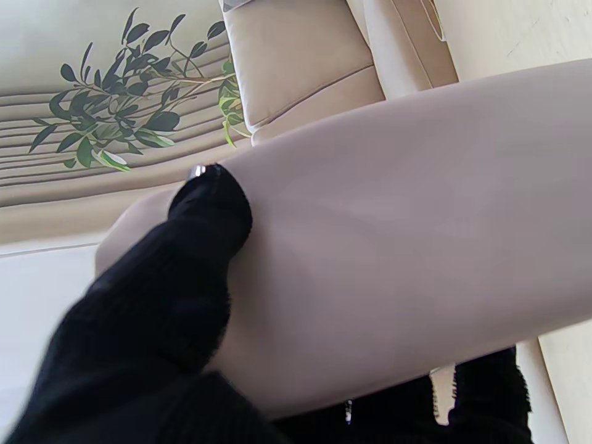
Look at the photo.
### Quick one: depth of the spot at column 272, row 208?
Approximately 4.6 in.

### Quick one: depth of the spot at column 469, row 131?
Approximately 4.8 in.

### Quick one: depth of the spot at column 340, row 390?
Approximately 3.3 in.

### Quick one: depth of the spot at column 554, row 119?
Approximately 4.7 in.

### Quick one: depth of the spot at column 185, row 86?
Approximately 22.5 in.

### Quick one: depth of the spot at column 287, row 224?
Approximately 4.3 in.

